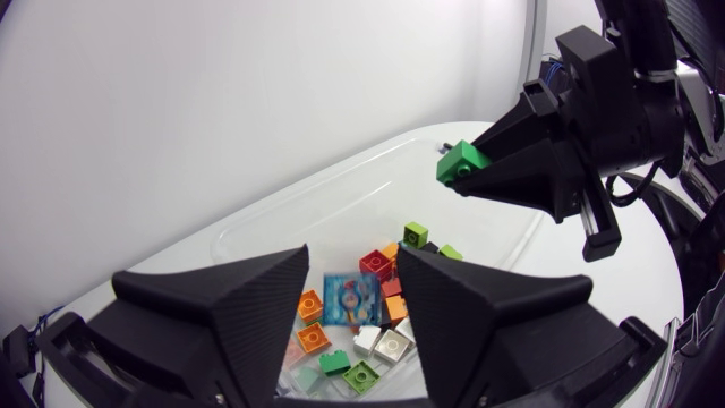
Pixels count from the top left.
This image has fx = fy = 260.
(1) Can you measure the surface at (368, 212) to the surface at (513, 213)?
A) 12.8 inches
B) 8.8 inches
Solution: A)
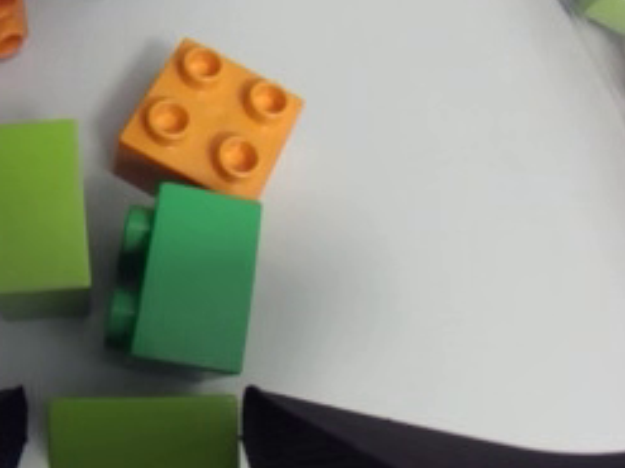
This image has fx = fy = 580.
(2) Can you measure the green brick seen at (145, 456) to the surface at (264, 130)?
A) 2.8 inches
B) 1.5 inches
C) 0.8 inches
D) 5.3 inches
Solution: A)
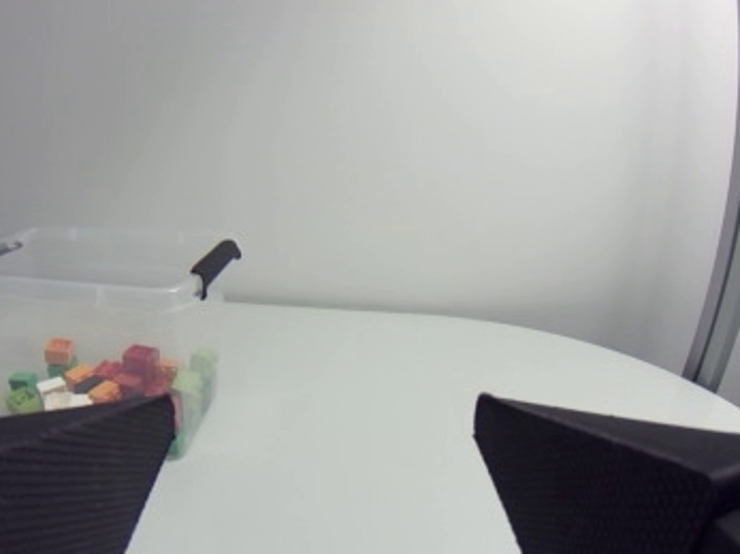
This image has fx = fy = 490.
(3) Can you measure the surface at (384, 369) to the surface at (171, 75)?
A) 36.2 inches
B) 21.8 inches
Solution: B)
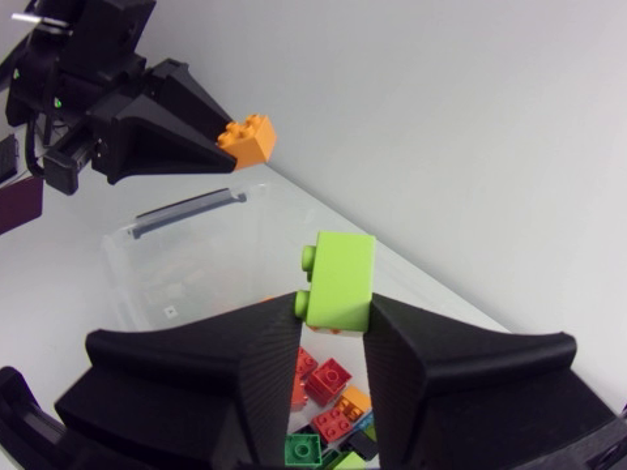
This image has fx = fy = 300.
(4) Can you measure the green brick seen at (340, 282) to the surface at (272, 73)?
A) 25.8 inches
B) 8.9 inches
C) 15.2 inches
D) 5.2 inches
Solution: A)
